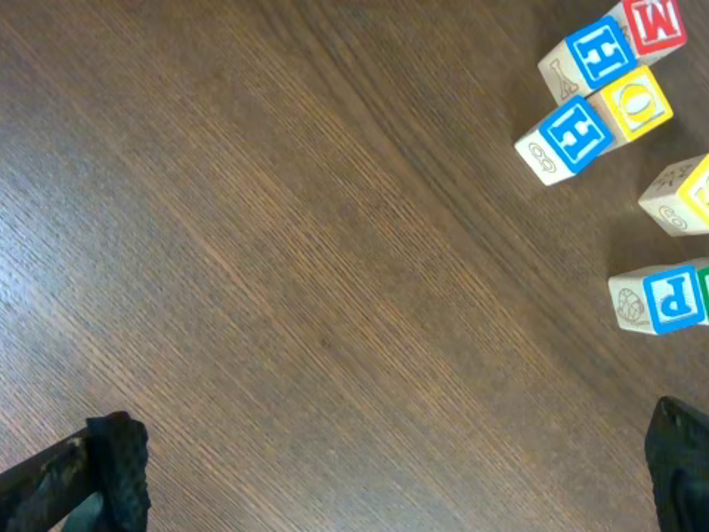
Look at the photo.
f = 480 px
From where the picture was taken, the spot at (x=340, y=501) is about 249 millimeters away.
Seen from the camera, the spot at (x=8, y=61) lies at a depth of 245 millimeters.
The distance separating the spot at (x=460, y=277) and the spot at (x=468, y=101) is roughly 96 millimeters.
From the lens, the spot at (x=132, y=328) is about 245 millimeters away.
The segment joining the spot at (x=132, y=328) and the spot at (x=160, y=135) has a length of 99 millimeters.
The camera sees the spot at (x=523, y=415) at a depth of 256 millimeters.
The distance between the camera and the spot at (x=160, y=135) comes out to 248 millimeters.
